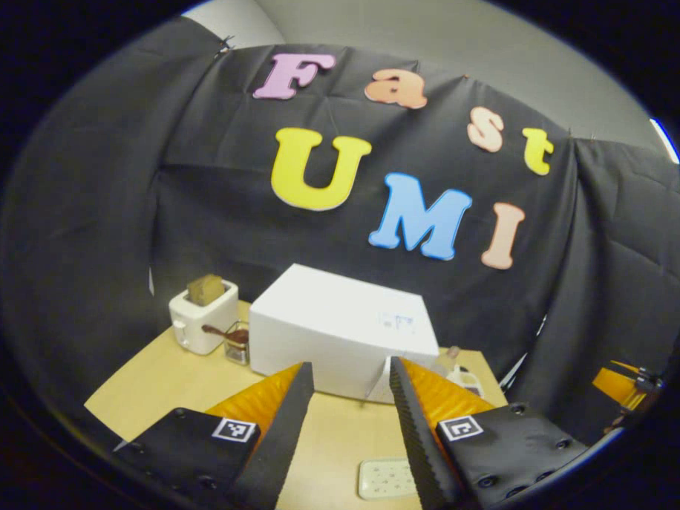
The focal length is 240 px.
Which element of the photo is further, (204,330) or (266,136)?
(266,136)

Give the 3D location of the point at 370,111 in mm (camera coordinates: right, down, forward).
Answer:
(108, -629, 753)

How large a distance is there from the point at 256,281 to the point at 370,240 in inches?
19.68

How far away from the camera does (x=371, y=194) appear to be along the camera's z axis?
84.5 centimetres

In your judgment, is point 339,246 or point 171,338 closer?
point 171,338

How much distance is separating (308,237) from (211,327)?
0.514 meters

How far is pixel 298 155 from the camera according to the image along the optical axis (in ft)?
2.612

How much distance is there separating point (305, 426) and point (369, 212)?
2.662ft

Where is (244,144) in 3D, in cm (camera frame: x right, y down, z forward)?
(-37.2, -48.9, 77.4)

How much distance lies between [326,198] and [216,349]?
0.698 metres

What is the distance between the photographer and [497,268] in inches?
35.42

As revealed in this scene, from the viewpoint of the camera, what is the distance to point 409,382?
0.346 ft

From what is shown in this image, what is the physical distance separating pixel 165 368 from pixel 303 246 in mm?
693

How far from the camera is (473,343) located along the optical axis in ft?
3.176

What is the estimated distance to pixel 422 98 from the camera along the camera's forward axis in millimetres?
718

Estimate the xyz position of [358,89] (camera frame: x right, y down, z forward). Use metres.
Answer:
(0.066, -0.754, 0.725)

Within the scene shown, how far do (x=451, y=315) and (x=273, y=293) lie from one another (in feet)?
2.647

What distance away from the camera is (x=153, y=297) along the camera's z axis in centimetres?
82.9

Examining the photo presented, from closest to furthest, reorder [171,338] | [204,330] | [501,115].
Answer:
[204,330] → [171,338] → [501,115]

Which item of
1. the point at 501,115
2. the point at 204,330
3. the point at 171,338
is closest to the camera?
the point at 204,330

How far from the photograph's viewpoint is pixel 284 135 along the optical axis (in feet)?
2.535

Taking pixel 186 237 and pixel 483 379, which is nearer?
pixel 483 379

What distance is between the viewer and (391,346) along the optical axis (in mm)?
460
